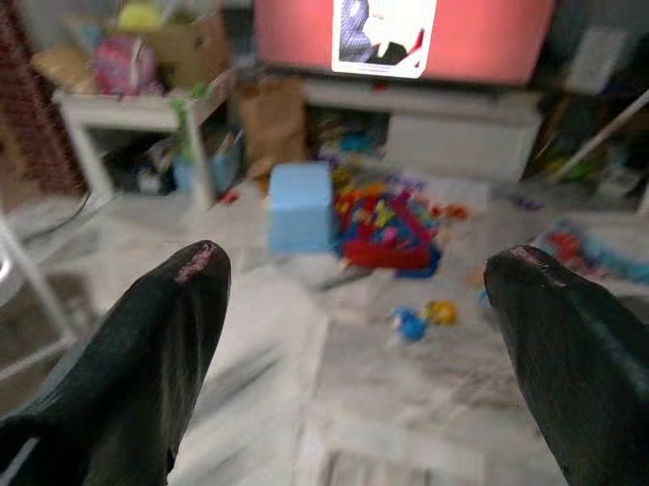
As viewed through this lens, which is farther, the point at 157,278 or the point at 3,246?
the point at 3,246

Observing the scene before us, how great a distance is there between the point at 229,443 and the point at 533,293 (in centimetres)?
90.9

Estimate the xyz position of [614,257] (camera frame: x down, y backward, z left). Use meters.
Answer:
(0.044, -1.060, -0.747)

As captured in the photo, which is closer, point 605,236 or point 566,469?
point 566,469

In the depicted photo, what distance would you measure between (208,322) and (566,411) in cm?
6.9

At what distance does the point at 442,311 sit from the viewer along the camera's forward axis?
1.10m

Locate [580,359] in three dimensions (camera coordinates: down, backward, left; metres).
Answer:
(0.020, -0.068, -0.042)

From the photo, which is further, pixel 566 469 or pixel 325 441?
pixel 325 441

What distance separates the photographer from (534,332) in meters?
0.08

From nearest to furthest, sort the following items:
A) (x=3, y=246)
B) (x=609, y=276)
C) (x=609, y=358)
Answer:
(x=609, y=358)
(x=3, y=246)
(x=609, y=276)

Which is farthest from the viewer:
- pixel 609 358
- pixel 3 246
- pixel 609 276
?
pixel 609 276

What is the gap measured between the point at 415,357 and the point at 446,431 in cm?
18.4

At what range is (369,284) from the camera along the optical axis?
120.7 centimetres

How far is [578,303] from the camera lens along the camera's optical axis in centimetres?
7.0

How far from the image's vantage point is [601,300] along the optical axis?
70 millimetres

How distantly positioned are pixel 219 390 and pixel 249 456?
0.17m

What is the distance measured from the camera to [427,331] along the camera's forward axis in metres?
1.07

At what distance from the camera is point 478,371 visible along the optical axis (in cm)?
97.7

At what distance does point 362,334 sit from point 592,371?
1.03 metres

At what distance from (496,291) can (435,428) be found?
0.89 m

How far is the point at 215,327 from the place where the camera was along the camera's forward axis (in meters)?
0.09

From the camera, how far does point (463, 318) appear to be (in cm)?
110.0

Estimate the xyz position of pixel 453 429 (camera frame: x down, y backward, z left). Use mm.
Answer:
(404, -877, -275)
